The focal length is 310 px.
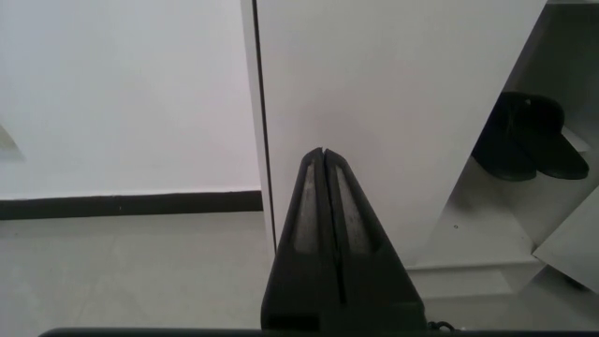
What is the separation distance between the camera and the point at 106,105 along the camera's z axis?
0.56m

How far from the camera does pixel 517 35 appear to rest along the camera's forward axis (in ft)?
0.81

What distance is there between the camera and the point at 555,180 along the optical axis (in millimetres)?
483

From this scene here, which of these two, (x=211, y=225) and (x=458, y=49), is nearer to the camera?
(x=458, y=49)

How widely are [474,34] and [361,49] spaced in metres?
0.09

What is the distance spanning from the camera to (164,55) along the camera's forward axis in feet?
1.65

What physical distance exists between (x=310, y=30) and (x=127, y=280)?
0.63m

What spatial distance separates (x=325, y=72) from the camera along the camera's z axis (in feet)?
0.82

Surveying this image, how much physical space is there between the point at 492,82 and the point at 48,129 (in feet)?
2.38

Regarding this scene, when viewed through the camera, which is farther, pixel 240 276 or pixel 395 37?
pixel 240 276

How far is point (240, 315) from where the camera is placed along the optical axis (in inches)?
22.87

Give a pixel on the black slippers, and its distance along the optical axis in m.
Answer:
(529, 139), 0.416 m

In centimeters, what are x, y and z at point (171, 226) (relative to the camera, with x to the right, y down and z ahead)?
(-29.6, 12.6, 71.7)

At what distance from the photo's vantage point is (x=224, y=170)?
2.217ft

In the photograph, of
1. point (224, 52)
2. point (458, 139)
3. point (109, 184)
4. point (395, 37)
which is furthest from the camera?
point (109, 184)

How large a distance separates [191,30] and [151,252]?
0.47 m

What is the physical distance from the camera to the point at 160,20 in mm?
467

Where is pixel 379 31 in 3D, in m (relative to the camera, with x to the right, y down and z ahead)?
(0.061, -0.107, 0.234)
